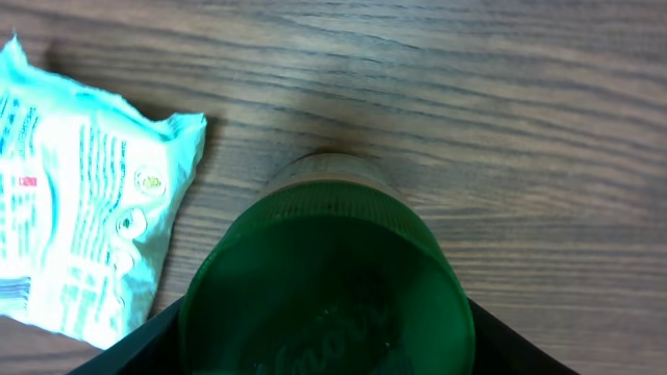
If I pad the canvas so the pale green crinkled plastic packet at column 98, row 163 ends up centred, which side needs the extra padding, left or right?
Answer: left
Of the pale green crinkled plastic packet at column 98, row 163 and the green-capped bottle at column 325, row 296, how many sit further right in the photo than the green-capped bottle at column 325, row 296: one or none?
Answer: none
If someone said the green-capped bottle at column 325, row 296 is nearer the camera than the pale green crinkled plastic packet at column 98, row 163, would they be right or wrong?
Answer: right
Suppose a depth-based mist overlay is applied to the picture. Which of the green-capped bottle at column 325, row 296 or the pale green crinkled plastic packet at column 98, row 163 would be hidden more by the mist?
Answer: the pale green crinkled plastic packet
